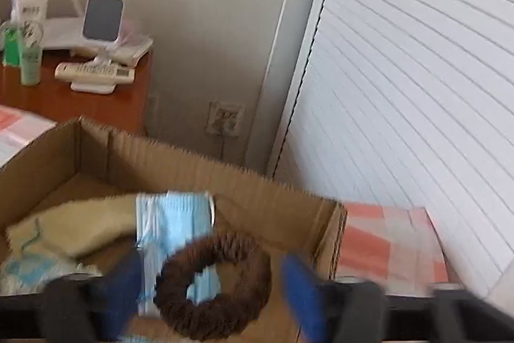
Input: Would panning the wrist camera slightly left bring the box at pixel [77, 161] nearer the image centre?
Output: yes
Input: To get the beige cloth at pixel [77, 228] out of the picture by the longest sideways route, do I slide it left or right?
Output: right
